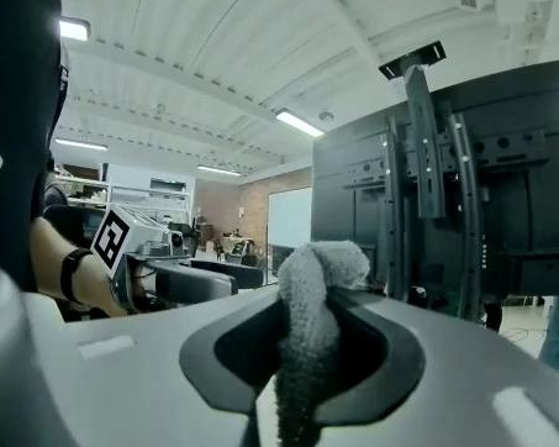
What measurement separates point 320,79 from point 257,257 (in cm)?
392.0

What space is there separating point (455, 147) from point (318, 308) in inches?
21.10

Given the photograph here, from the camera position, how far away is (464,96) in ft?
1.124

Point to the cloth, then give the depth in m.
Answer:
[311,320], 0.089 m

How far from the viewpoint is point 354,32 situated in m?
0.973

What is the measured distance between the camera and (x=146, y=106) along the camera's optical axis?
8.090 feet

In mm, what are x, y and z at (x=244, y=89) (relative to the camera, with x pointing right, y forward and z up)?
(-523, 2126, 1771)

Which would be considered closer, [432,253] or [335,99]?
[432,253]

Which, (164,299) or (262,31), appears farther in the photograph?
(262,31)

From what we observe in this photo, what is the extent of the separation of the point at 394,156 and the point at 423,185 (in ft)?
0.417

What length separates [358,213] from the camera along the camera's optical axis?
0.729 meters

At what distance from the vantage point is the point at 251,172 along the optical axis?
5319 millimetres

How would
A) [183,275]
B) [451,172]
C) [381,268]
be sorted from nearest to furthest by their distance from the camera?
1. [183,275]
2. [451,172]
3. [381,268]

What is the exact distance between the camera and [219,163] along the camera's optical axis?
5075 millimetres

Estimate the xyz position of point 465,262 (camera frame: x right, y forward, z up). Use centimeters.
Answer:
(43.7, 32.0, -11.4)

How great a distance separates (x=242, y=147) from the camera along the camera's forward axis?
403.1cm

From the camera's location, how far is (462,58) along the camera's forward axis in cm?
87.2

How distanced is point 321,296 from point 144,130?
15.639 feet
